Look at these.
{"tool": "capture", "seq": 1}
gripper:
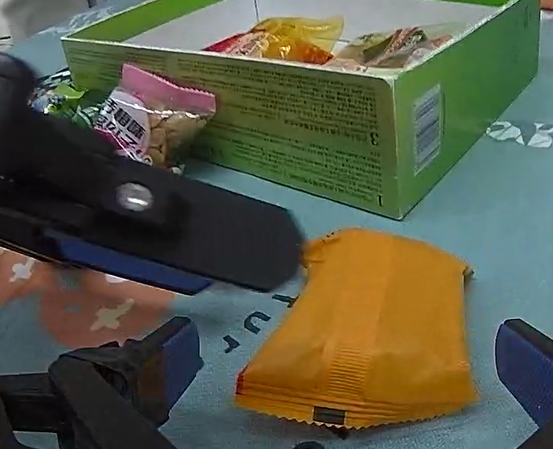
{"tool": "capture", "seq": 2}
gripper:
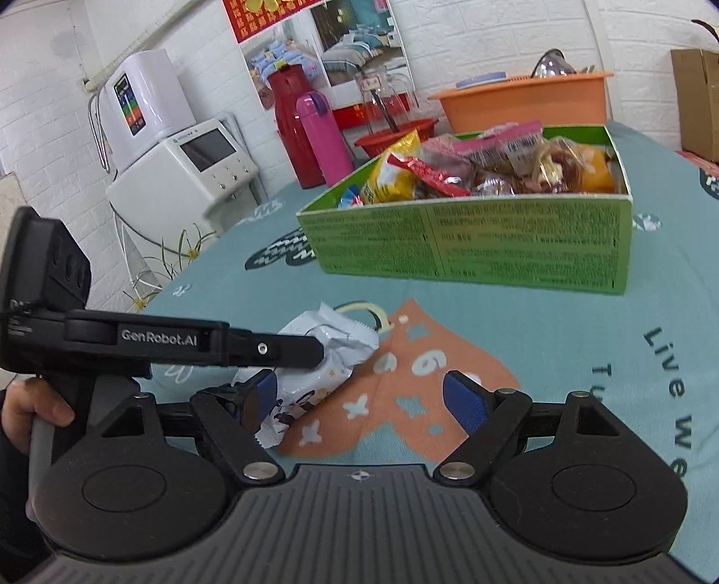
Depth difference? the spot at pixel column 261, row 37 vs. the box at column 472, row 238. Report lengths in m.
0.416

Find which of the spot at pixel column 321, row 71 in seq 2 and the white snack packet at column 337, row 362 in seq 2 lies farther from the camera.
spot at pixel column 321, row 71 in seq 2

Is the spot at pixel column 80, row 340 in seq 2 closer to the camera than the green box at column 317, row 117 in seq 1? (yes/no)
Yes

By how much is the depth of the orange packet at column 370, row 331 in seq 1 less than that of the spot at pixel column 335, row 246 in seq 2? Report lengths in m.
0.145

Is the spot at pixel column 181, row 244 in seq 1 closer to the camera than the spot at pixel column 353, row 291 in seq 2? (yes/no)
Yes

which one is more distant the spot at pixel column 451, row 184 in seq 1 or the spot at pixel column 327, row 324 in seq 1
spot at pixel column 451, row 184 in seq 1

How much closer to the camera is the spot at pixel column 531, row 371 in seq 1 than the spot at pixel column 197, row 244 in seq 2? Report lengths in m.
0.636

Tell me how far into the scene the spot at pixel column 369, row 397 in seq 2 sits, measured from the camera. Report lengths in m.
0.191

